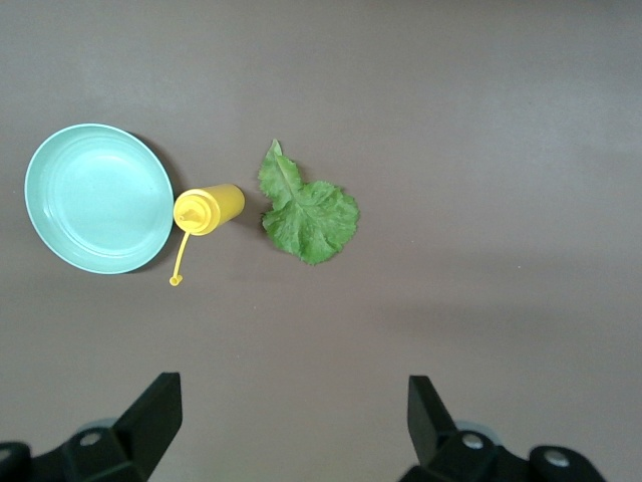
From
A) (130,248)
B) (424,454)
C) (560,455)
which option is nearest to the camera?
(560,455)

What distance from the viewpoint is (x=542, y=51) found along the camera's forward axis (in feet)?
1.586

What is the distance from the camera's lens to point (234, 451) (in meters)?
0.616

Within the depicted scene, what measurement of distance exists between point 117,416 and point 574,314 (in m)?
0.708

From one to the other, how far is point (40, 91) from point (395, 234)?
0.509 meters

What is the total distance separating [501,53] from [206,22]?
37.3 cm

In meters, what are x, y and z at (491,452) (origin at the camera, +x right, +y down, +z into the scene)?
(0.044, 0.055, 0.100)

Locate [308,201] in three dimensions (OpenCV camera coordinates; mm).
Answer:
(-20, -55, 517)

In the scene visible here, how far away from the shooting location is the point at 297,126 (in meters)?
0.508

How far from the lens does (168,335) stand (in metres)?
0.576

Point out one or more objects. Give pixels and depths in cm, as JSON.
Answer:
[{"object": "ruffled green lettuce leaf", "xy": [305, 214], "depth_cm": 52.4}]

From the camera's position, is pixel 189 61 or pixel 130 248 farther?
pixel 130 248

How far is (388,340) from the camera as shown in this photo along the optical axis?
22.41 inches

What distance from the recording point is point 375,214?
53.1cm

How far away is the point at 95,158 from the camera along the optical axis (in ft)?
1.691

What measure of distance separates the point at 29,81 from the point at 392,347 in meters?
0.612

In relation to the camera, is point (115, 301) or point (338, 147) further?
point (115, 301)

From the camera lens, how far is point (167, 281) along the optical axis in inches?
21.98
